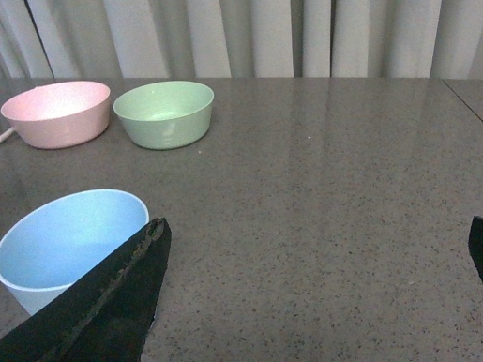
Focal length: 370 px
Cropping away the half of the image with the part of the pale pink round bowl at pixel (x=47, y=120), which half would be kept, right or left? right
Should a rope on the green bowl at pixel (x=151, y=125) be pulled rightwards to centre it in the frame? yes
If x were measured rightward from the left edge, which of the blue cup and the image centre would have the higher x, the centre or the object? the centre
